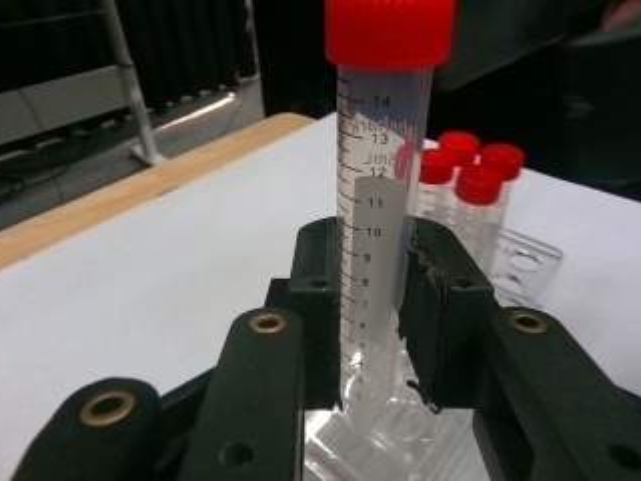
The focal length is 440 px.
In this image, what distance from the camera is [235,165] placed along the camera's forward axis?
1.577ft

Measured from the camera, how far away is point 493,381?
69 millimetres

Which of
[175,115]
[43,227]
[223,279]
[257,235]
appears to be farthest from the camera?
[175,115]

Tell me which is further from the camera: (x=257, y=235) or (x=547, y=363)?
(x=257, y=235)

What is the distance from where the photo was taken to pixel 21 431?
241 millimetres

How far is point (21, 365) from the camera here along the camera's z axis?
0.28 m

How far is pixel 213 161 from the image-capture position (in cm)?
53.4

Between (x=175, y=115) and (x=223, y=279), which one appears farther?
(x=175, y=115)

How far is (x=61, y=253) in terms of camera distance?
1.204 feet

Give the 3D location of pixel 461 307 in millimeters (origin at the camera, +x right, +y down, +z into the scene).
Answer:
(23, 11, 70)

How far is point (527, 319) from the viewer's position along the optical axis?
6.9 centimetres

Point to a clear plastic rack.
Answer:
(527, 271)

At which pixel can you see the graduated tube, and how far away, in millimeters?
[377, 221], 76 millimeters

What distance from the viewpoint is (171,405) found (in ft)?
0.22

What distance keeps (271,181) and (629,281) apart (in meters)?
0.33

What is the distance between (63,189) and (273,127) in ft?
4.63

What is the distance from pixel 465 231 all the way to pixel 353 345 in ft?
0.47

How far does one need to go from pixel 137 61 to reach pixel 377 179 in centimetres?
233.3

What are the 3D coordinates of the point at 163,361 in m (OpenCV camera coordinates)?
(-0.099, 0.076, 0.275)
